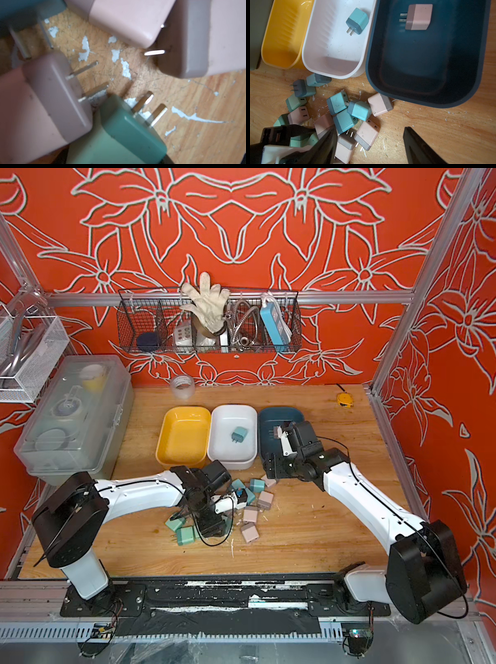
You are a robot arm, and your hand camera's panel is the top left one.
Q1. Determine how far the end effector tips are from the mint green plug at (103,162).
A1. 2.6 centimetres.

